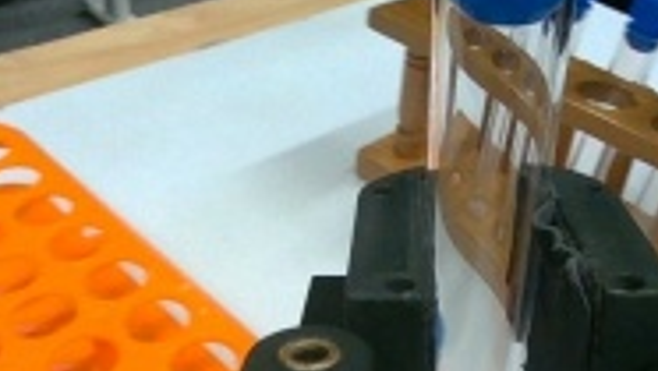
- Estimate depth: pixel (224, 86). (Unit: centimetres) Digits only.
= 43.9
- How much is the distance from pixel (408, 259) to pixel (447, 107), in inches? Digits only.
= 0.7
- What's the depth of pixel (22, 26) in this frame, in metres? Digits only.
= 1.912
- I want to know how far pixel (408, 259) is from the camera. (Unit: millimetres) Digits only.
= 80
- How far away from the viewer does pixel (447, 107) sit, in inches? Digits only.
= 2.8
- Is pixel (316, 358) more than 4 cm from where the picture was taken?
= yes
